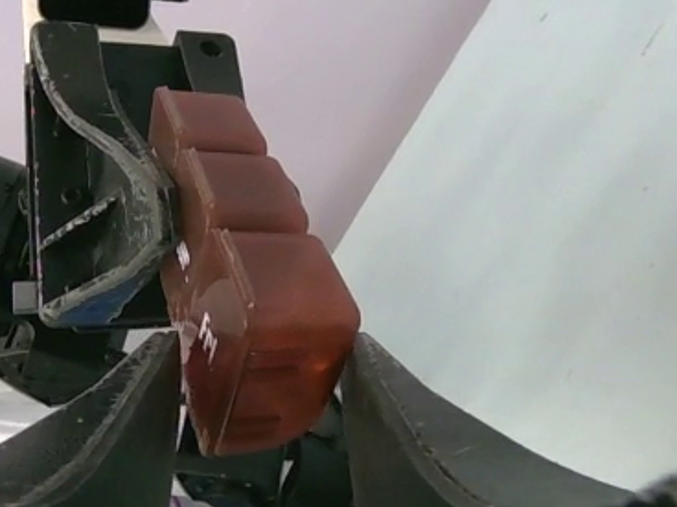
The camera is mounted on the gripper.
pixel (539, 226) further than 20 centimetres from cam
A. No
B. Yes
B. Yes
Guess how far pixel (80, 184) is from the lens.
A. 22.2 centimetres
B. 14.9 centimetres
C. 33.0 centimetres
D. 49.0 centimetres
A. 22.2 centimetres
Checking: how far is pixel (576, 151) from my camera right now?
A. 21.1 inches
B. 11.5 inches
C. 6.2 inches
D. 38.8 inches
A. 21.1 inches
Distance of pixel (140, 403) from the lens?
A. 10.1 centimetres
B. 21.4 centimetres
A. 10.1 centimetres
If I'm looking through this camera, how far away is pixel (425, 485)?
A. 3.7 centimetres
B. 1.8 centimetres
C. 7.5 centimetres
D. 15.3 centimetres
C. 7.5 centimetres
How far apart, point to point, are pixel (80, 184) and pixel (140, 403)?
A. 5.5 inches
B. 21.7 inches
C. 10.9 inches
A. 5.5 inches
